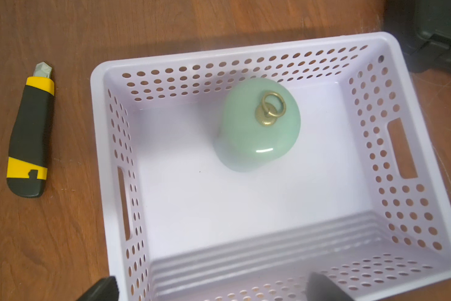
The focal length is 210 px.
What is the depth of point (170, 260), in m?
0.25
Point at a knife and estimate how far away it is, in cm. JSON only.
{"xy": [30, 129], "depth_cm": 24.8}
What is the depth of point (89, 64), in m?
0.28
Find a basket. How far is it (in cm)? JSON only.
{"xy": [242, 52], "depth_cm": 21.8}
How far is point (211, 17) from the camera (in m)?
0.31
